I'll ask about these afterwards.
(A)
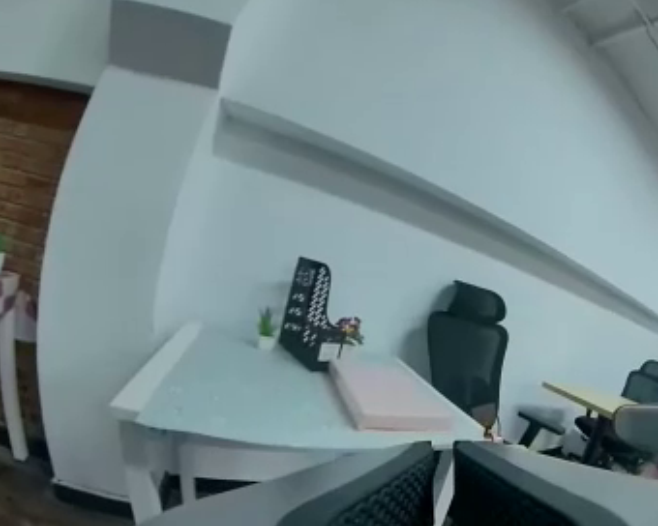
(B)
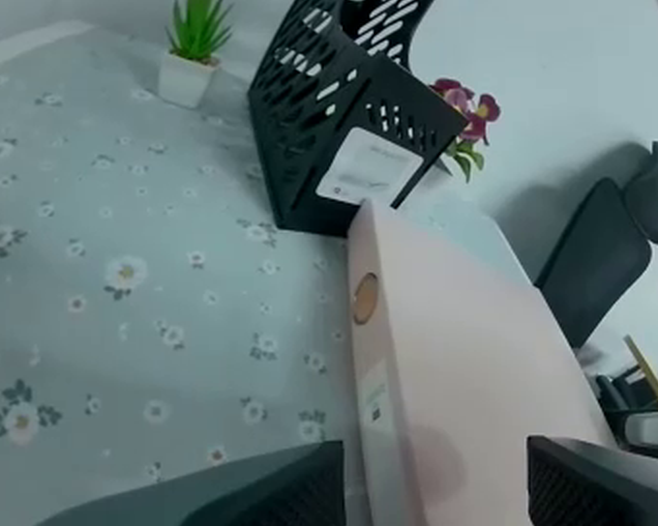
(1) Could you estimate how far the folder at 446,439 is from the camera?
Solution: approximately 0.103m
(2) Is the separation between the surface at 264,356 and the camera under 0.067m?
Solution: nope
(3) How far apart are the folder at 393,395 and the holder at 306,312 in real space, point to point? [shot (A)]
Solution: approximately 0.430m
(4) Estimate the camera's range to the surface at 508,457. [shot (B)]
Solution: approximately 0.104m
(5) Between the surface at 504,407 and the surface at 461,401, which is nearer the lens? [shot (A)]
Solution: the surface at 461,401
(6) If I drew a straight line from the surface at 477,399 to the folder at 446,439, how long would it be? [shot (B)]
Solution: approximately 0.038m
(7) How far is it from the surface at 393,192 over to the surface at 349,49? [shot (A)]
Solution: approximately 0.584m
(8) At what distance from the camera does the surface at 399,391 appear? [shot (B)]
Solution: approximately 0.113m
